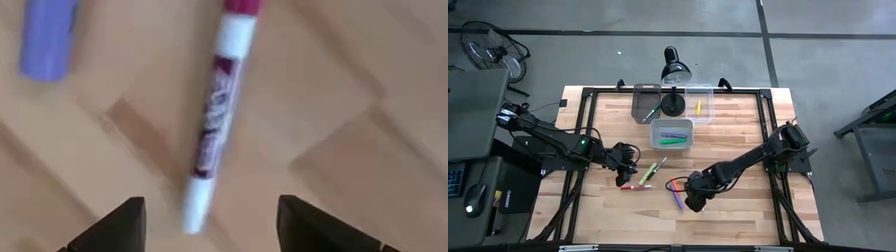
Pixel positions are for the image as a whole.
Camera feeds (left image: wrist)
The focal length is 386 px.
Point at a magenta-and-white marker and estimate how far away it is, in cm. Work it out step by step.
Pixel: (222, 98)
Endpoints: (211, 77), (240, 83)
Size in the image = sqrt((240 - 211)^2 + (83 - 77)^2) = 30 px
True size: about 1.1 cm
Depth = focal length * true size / size in the image = 386 * 1.1 / 30 = 14.2 cm
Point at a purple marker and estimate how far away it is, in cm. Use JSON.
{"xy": [55, 3], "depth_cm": 13.4}
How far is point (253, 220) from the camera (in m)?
0.163
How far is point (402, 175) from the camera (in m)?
0.138
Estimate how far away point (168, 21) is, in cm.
14.0
